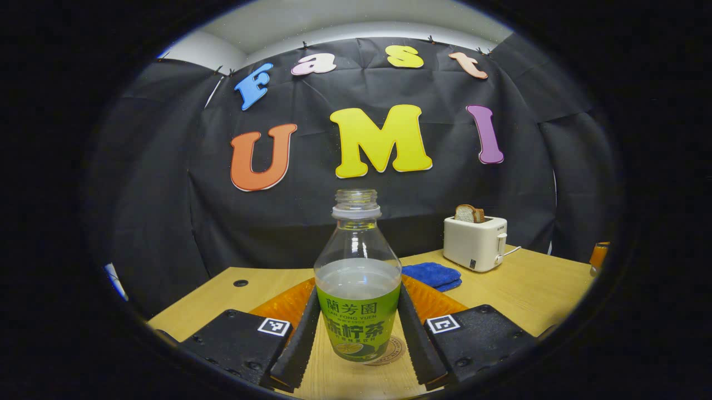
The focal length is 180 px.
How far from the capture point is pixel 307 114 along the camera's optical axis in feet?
1.878

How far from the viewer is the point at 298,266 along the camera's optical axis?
57.3 centimetres

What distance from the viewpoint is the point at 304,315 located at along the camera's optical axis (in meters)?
0.081

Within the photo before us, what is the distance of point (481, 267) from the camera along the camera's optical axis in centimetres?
36.0

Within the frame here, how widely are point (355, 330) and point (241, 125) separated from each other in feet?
2.782

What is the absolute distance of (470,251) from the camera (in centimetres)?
40.2

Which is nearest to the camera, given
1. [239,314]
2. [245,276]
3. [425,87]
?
[239,314]

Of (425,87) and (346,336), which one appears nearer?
(346,336)

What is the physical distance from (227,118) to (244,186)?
0.442 metres

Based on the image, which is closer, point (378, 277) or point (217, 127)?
point (378, 277)

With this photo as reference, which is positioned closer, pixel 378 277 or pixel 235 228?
pixel 378 277

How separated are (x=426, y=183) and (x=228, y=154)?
30.75 inches

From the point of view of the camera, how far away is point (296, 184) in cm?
55.8

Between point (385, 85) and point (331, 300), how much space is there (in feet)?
2.564

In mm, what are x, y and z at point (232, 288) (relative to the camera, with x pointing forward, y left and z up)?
(386, 374, -295)

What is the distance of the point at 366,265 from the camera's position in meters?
0.098

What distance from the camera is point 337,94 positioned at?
0.562 meters

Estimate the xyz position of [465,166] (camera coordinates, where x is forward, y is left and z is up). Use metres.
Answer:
(0.555, -0.408, 0.155)

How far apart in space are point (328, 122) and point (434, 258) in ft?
2.127

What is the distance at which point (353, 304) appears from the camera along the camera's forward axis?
8.9 centimetres

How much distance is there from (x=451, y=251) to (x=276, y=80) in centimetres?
108.4

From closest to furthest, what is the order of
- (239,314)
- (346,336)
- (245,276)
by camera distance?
(239,314) → (346,336) → (245,276)

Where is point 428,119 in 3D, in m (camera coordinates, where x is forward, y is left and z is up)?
(0.573, -0.278, 0.365)
